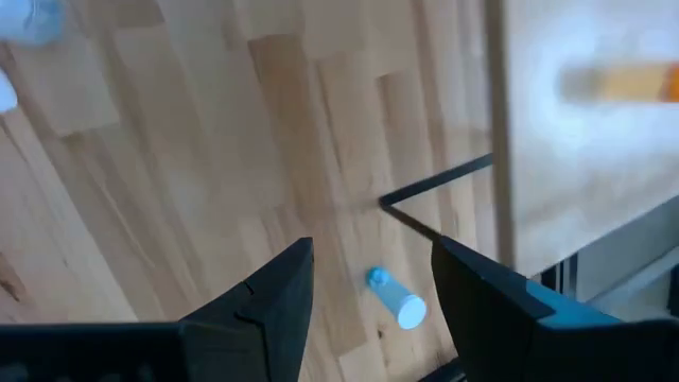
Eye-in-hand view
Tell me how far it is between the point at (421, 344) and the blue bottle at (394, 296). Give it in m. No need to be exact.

About 0.14 m apart.

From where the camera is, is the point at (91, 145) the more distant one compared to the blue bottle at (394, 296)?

No

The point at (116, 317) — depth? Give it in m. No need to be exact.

The camera is 0.24 m from the point at (116, 317).

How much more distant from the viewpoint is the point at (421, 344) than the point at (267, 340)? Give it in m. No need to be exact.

Around 0.32 m, I think.

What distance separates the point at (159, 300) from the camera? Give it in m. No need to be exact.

0.25 m.

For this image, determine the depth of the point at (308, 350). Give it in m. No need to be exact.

0.32 m from the camera.

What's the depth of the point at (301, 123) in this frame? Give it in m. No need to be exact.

Roughly 0.26 m.

